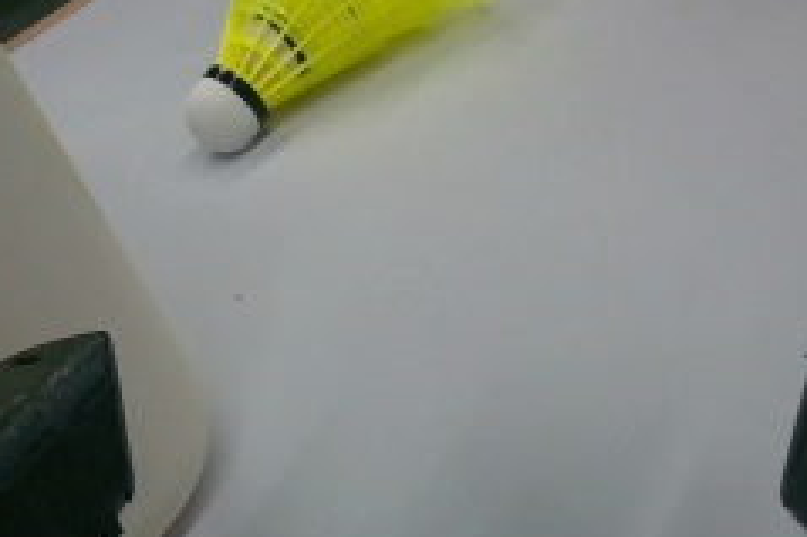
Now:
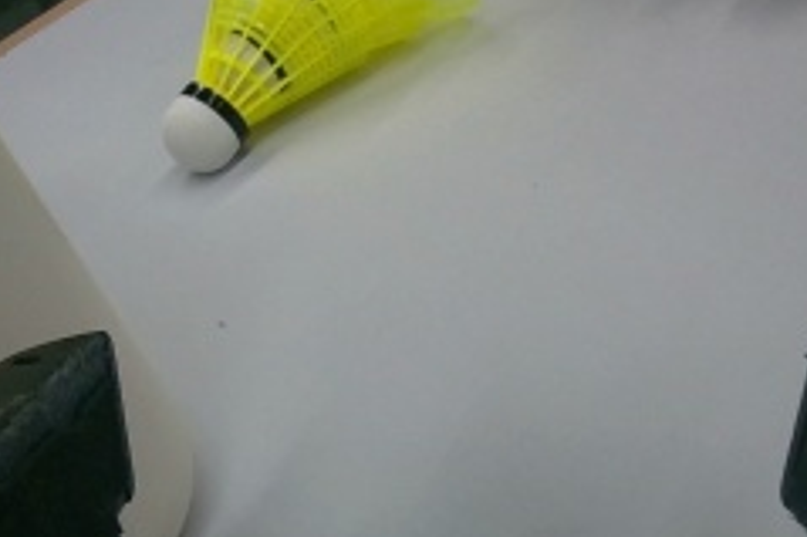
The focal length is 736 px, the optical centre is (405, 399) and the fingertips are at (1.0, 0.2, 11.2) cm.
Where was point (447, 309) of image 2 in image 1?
[456, 288]
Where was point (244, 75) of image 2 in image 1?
[265, 59]
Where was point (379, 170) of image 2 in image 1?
[394, 152]
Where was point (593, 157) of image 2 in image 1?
[602, 145]
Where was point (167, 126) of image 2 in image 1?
[190, 108]
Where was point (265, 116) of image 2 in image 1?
[284, 99]
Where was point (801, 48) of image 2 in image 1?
out of view
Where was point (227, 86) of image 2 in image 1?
[249, 69]
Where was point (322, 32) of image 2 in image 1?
[341, 17]
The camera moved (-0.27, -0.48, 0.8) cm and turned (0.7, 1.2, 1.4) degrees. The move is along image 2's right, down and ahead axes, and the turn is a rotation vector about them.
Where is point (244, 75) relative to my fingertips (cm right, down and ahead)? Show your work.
Match in image 1: (265, 59)
Lens distortion: small
With the camera's turn undone = (265, 59) rotated by (-0.7, -1.2, -1.4) degrees = (242, 72)
Parallax in y = 72 − 75 = -3 px, too small to triangulate
Depth ≈ 25.2 cm
Right of the camera = (x − centre x) × depth ÷ focal length = (244 − 405) × 25.2 ÷ 736 = -5.5 cm
Down from the camera = (y − centre y) × depth ÷ focal length = (75 − 399) × 25.2 ÷ 736 = -11.1 cm
From the fingertips = (right, down, depth) − fingertips = (-5.5, -11.1, 25.2) − (1.0, 0.2, 11.2) = (-6.5, -11.3, 14.0) cm
Between the fingers? no
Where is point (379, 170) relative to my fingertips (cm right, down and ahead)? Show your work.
Match in image 1: (394, 152)
Lens distortion: small
With the camera's turn undone = (394, 152) rotated by (-0.7, -1.2, -1.4) degrees = (373, 162)
Parallax in y = 162 − 170 = -8 px, too small to triangulate
Depth ≈ 24.0 cm
Right of the camera = (x − centre x) × depth ÷ focal length = (379 − 405) × 24.0 ÷ 736 = -0.8 cm
Down from the camera = (y − centre y) × depth ÷ focal length = (170 − 399) × 24.0 ÷ 736 = -7.5 cm
From the fingertips = (right, down, depth) − fingertips = (-0.8, -7.5, 24.0) − (1.0, 0.2, 11.2) = (-1.8, -7.7, 12.8) cm
Between the fingers? no
